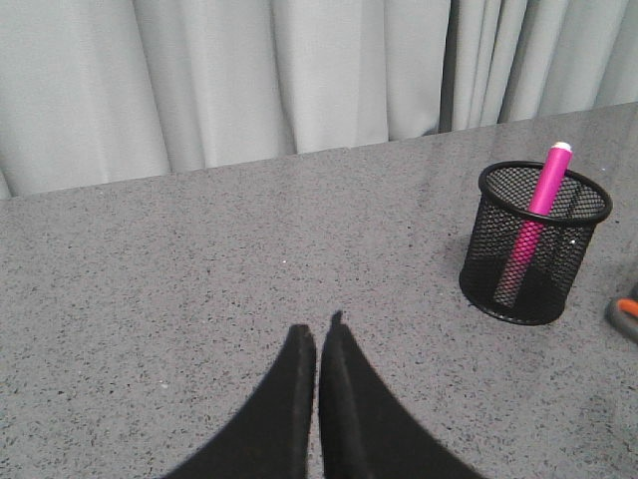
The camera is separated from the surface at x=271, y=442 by 6.7 cm.
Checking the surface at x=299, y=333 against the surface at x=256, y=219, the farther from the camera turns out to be the surface at x=256, y=219.
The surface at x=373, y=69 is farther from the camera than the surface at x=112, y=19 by 14.4 cm.
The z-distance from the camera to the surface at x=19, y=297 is 38.5 cm.
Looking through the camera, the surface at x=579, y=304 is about 39.3 cm away.
